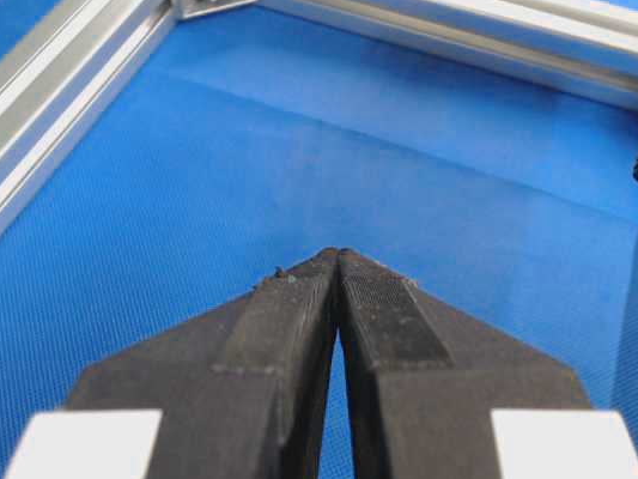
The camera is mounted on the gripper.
Q1. If you measured from the camera, would pixel (x=6, y=224) or pixel (x=567, y=111) be closer?
A1. Pretty sure it's pixel (x=6, y=224).

Q2. what is distance of pixel (x=335, y=456) to the camera
Report lengths in metres.
A2. 0.215 metres from the camera.

Q3. What's the as-the-crow-flies distance from pixel (x=6, y=224) to pixel (x=567, y=111), in metres?
A3. Roughly 0.216 metres.

Q4. What is the distance between the camera and pixel (x=393, y=126), in metres?
A4. The depth is 0.297 metres.

Q5. which one is more distant pixel (x=414, y=48) or pixel (x=382, y=212)
A5. Farther: pixel (x=414, y=48)

Q6. Need depth of pixel (x=394, y=127) from the camera. Report lengths in metres.
A6. Roughly 0.297 metres.

Q7. how far apart pixel (x=414, y=48) and pixel (x=382, y=212)
Report lengths in metres.
A7. I'd say 0.091 metres.

